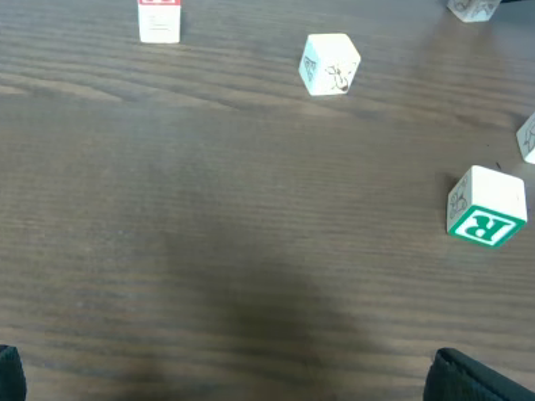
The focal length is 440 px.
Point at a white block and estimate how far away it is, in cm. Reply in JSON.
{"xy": [331, 57], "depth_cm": 29.6}
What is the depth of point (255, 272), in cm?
22.8
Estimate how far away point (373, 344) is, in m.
0.212
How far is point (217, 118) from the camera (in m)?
0.292
